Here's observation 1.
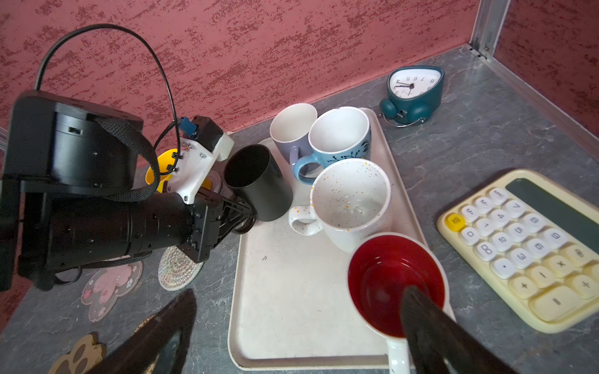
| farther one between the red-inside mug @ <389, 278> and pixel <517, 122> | Pixel <517, 122>. |
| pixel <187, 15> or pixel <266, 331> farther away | Pixel <187, 15>. |
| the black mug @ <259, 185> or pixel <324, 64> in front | The black mug @ <259, 185>. |
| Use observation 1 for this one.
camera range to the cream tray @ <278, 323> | 277 millimeters. |
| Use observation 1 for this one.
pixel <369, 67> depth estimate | 493 millimeters. |
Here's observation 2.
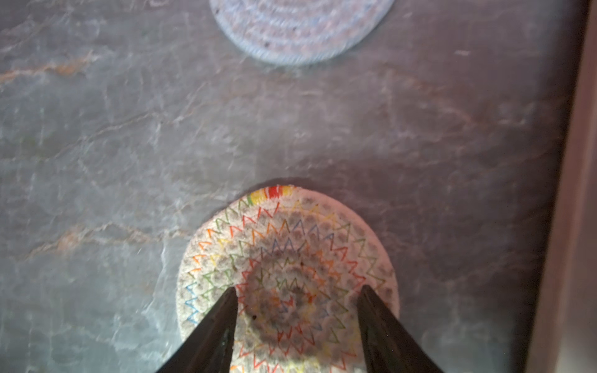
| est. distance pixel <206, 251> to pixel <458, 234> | 121 millimeters. |
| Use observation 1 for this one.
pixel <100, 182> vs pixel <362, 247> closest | Pixel <100, 182>. |
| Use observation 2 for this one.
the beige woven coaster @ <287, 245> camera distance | 99 millimeters. |
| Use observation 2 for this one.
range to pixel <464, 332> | 95 millimeters. |
